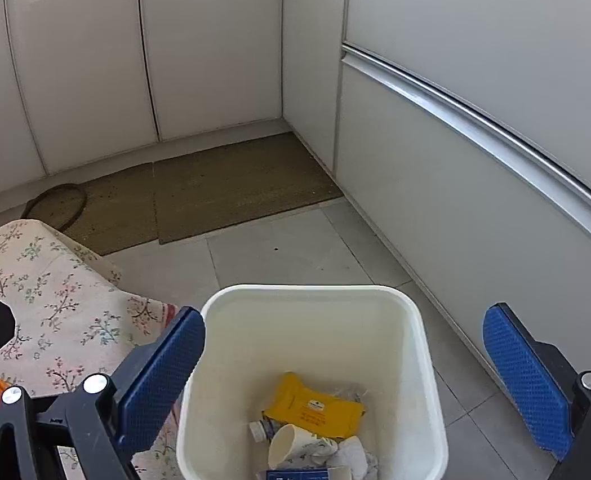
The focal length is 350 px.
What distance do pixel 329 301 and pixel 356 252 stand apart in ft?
1.324

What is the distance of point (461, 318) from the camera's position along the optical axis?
0.487m

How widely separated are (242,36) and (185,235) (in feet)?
1.844

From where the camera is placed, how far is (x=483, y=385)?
19.77 inches

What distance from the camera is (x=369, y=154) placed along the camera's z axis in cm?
61.8

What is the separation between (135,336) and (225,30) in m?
0.813

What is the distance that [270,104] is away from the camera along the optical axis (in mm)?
1020

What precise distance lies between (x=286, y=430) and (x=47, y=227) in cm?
47.3

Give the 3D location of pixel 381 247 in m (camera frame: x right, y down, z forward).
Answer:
(0.191, 0.018, 0.762)

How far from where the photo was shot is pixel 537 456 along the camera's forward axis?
386mm

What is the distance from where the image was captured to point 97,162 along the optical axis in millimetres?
944

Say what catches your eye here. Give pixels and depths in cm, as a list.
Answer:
- paper cup (289, 444): 38.3 cm
- yellow packet (315, 408): 45.4 cm

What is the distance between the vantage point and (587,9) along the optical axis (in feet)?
0.543

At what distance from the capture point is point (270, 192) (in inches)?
35.83

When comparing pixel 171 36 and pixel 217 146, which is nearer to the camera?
pixel 171 36

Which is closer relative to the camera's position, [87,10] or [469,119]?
[469,119]

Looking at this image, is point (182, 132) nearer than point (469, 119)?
No

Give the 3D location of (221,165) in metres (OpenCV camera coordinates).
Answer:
(-0.227, -0.220, 1.011)
